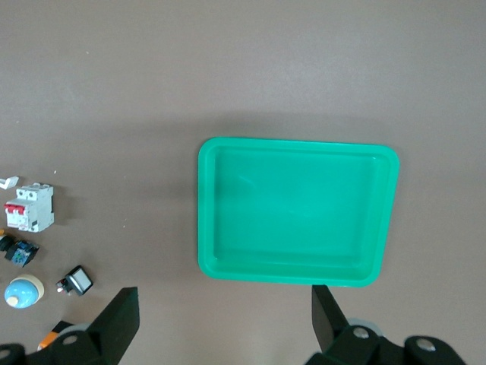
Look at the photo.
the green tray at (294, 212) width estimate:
332 millimetres
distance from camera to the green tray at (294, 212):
536 millimetres
